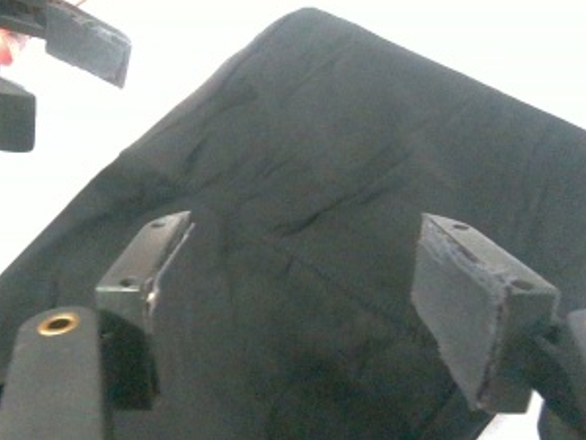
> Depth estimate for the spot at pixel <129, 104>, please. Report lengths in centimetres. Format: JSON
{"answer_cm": 28.1}
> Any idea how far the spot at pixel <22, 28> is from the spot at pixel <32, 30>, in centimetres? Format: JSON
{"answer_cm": 0.4}
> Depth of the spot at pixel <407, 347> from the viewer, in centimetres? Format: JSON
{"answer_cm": 16.4}
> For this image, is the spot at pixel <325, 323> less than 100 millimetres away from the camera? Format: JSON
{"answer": false}
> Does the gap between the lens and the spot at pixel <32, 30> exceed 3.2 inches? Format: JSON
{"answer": true}
